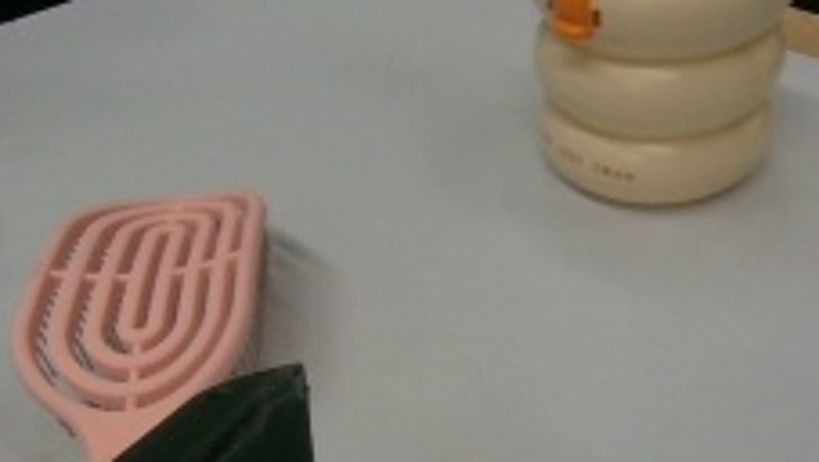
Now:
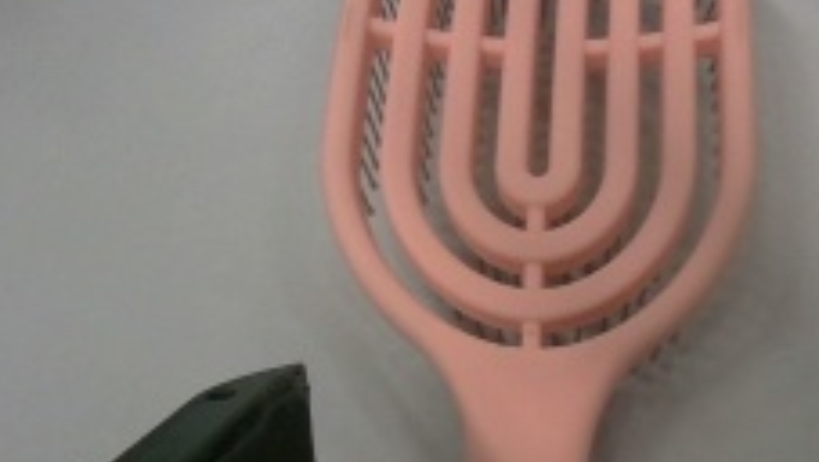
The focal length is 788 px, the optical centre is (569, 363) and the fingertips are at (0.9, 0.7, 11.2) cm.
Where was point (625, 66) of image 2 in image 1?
[192, 276]
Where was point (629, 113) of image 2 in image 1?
[192, 295]
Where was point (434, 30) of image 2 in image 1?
[89, 273]
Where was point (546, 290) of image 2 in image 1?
[140, 380]
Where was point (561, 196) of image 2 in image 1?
[152, 336]
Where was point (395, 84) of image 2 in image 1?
[60, 299]
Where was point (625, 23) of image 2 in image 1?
[196, 258]
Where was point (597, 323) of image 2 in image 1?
[165, 392]
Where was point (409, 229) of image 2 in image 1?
[61, 362]
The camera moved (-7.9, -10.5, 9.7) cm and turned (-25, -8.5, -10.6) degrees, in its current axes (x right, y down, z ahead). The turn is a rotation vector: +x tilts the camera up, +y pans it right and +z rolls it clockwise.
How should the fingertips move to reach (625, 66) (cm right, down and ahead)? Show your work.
Match in image 1: (192, 276)
Lens distortion: small
Without the rotation = (192, 276) rotated by (25, 8.5, 10.6) degrees = (334, -167)
Disparity in x = 334 − 625 = -291 px
Pixels from centre = 334 − 569 = -235 px
Depth = (focal length × move right − pixels from centre × move ahead) / disparity = (788 × (-7.9) − (-235) × 9.7) / (-291) = (-6225.2 − (-2279.5)) / (-291) = -3945.7 / (-291) = 13.6 cm
Right of the camera = (x − centre x) × depth / focal length = (625 − 569) × 13.6 / 788 = 1.0 cm
Down from the camera = (y − centre y) × depth / focal length = (66 − 363) × 13.6 / 788 = -5.1 cm
Offset = (right, down, depth) − fingertips = (1.0, -5.1, 13.6) − (0.9, 0.7, 11.2) = (0.1, -5.8, 2.4) cm
If I closed now, would that point be between the fingertips? no
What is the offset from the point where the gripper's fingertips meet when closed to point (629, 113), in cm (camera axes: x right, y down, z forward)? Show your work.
Match in image 1: (192, 295)
Lens distortion: small
Without the rotation = (192, 295) rotated by (25, 8.5, 10.6) degrees = (334, -142)
Disparity in x = 334 − 629 = -295 px
Pixels from centre = 334 − 569 = -235 px
Depth = (focal length × move right − pixels from centre × move ahead) / disparity = (788 × (-7.9) − (-235) × 9.7) / (-295) = (-6225.2 − (-2279.5)) / (-295) = -3945.7 / (-295) = 13.4 cm
Right of the camera = (x − centre x) × depth / focal length = (629 − 569) × 13.4 / 788 = 1.0 cm
Down from the camera = (y − centre y) × depth / focal length = (113 − 363) × 13.4 / 788 = -4.3 cm
Offset = (right, down, depth) − fingertips = (1.0, -4.3, 13.4) − (0.9, 0.7, 11.2) = (0.1, -5.0, 2.2) cm
If I closed now, would that point be between the fingertips? no
